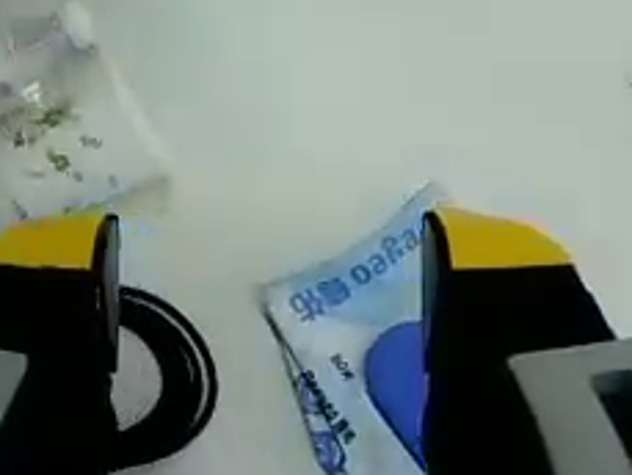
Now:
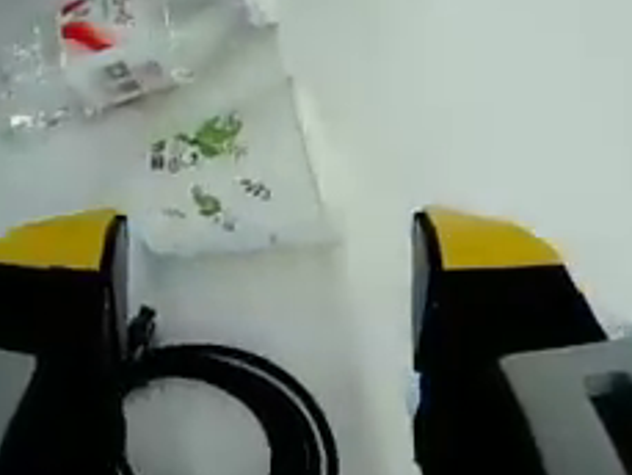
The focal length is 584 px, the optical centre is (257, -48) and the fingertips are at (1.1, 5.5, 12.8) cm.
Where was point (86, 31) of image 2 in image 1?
out of view
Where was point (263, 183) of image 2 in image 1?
[102, 152]
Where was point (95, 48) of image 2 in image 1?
out of view
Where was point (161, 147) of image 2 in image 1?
[20, 134]
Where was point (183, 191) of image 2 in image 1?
[42, 164]
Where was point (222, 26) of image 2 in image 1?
[54, 51]
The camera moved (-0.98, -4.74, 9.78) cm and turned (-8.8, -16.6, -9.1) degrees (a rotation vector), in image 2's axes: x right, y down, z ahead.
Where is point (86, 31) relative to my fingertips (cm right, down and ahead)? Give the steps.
In image 1: out of view, so can't triangulate
Estimated depth ≈ 28.2 cm
Right of the camera ≈ -8.6 cm
Down from the camera ≈ 4.0 cm
Offset = (right, down, depth) − fingertips = (-8.6, 4.0, 28.2) − (1.1, 5.5, 12.8) = (-9.7, -1.5, 15.4) cm
Is that point where the fingertips would close? no
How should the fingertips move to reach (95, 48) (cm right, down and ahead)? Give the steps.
In image 1: out of view, so can't triangulate
Estimated depth ≈ 27.8 cm
Right of the camera ≈ -8.1 cm
Down from the camera ≈ 4.7 cm
Offset = (right, down, depth) − fingertips = (-8.1, 4.7, 27.8) − (1.1, 5.5, 12.8) = (-9.2, -0.8, 15.0) cm
Is that point where the fingertips would close? no
